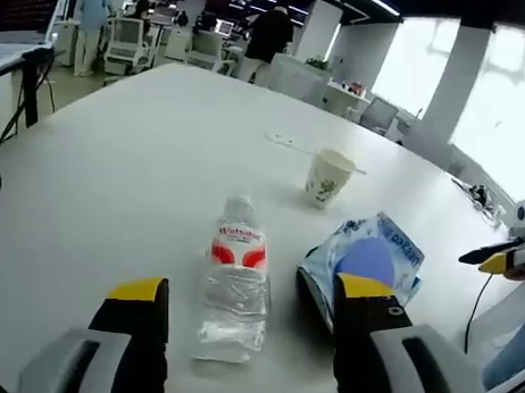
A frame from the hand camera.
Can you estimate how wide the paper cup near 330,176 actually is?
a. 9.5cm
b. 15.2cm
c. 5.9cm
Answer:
c. 5.9cm
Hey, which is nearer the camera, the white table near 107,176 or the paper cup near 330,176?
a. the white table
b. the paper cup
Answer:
a. the white table
